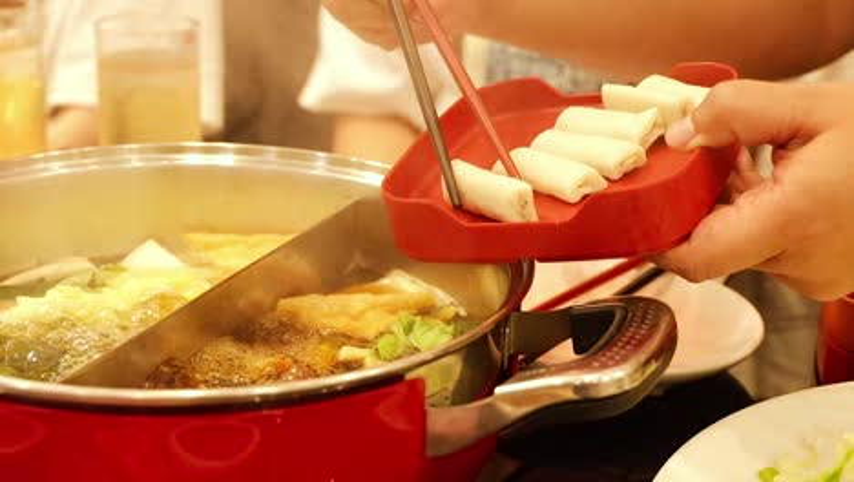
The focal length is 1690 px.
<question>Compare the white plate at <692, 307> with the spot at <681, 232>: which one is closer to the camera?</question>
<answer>the spot at <681, 232></answer>
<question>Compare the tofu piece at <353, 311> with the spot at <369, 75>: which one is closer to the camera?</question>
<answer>the tofu piece at <353, 311></answer>
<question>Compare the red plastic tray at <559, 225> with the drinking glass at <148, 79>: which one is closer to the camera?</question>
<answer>the red plastic tray</answer>
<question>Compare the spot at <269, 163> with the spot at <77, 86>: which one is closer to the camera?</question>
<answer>the spot at <269, 163></answer>
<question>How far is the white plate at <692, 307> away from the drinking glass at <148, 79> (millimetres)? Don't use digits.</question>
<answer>four hundred fifty-five millimetres</answer>
